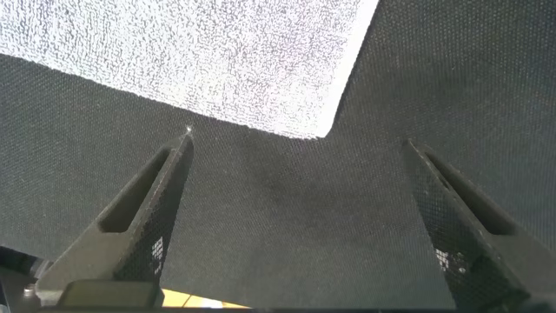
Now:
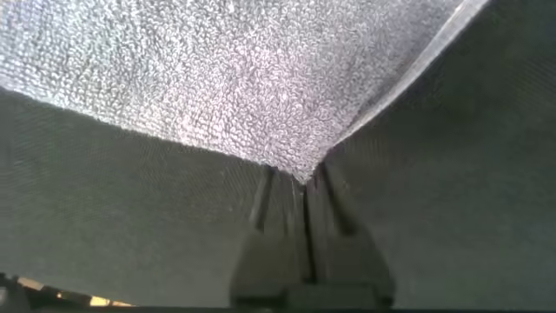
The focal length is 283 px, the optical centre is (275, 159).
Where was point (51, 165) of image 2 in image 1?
[83, 143]
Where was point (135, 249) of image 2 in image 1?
hidden
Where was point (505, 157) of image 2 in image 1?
[440, 106]
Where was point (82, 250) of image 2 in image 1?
hidden
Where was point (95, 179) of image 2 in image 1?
[116, 153]
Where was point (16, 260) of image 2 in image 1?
[50, 240]
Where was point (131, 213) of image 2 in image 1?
hidden
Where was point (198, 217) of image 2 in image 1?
[200, 183]
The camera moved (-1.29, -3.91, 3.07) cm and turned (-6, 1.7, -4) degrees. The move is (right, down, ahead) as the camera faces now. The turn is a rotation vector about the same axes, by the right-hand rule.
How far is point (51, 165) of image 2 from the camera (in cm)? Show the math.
In image 1: (83, 143)
Lens distortion: small
Corrected for the turn = (83, 143) rotated by (6, -1.7, 4) degrees = (70, 98)
Disparity in y = 98 - 165 = -67 px
Pixels from centre = 98 - 159 = -61 px
Depth = (focal length · move down - pixels from centre · move ahead) / disparity = (283 · (-3.91) - (-61) · 3.07) / (-67) = (-1106.53 - (-187.27)) / (-67) = -919.26 / (-67) = 13.7 cm
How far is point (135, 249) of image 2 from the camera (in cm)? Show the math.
In image 1: hidden, so can't triangulate
Depth by eye ≈ 17.5 cm
